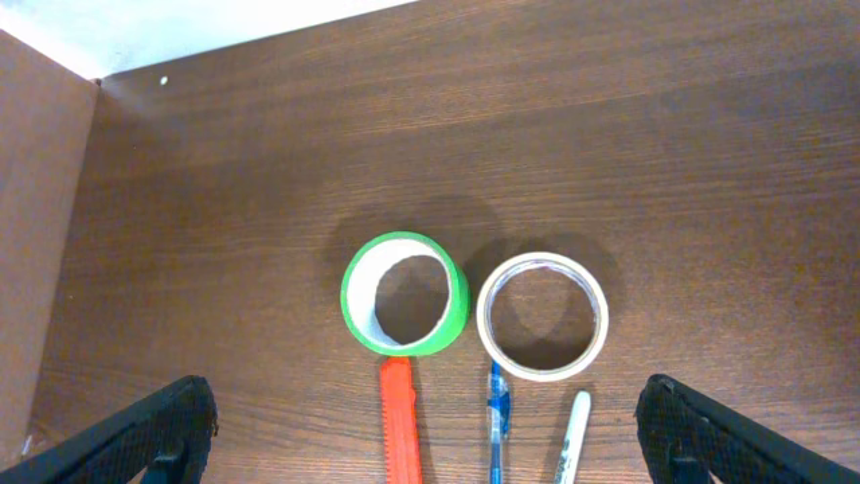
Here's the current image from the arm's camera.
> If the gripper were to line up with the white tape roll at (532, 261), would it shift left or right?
Right!
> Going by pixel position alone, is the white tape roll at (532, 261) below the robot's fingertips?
No.
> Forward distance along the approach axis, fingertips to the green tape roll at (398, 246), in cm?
23.8 cm or so.
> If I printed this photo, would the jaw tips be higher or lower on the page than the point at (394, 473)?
The jaw tips are higher in the photo.
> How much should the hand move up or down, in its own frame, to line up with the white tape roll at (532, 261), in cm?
In the gripper frame, the vertical correction needed to align with the white tape roll at (532, 261) is 8.4 cm down.
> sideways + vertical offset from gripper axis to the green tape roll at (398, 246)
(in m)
Go 0.025 m to the left and 0.082 m down.
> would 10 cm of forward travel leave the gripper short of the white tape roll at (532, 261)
yes
